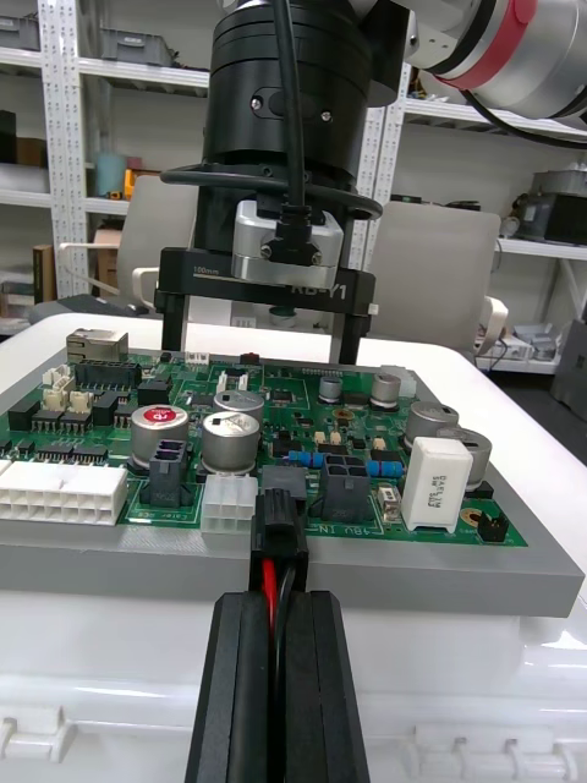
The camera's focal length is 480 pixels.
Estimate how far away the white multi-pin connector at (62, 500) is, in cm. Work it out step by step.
True size ≈ 1.6 cm
Opposite edges: (61, 523), (65, 464)
Apparent size = √((65 - 61)² + (523 - 464)²) = 59 px
Distance from the camera = focal length × true size / apparent size = 480 × 1.6 / 59 = 13.0 cm
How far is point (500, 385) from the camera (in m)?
2.94
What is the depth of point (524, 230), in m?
2.87
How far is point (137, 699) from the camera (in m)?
0.14
